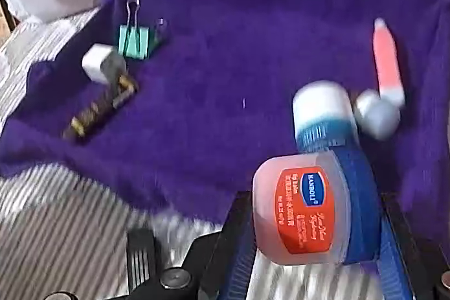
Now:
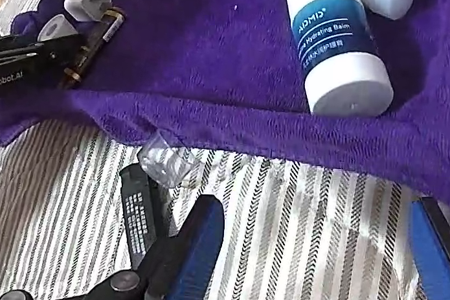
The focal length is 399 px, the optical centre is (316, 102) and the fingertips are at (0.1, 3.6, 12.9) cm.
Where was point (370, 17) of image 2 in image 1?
[361, 137]
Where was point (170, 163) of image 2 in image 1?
[174, 229]
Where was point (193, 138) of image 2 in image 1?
[196, 211]
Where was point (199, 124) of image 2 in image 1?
[207, 201]
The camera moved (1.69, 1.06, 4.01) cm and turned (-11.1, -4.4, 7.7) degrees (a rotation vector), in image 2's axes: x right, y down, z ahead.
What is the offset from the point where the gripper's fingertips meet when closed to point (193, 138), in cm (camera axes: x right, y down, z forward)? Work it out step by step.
Match in image 1: (196, 211)
Lens distortion: significant, but it mostly cancels in the depth
Corrected for the turn = (196, 211) rotated by (11.1, 4.4, -7.7) degrees = (242, 142)
Disparity in x = 242 - 193 = 49 px
Pixels from centre = 242 - 316 = -74 px
Depth = (focal length * move right - pixels from centre * move ahead) / disparity = (399 * 1.69 - (-74) * 4.01) / 49 = (674.31 - (-296.74)) / 49 = 971.05 / 49 = 19.8 cm
Right of the camera ≈ -6.3 cm
Down from the camera ≈ 1.9 cm
Offset = (right, down, depth) - fingertips = (-6.3, 1.9, 19.8) - (0.1, 3.6, 12.9) = (-6.4, -1.7, 6.9) cm
Between the fingers? no
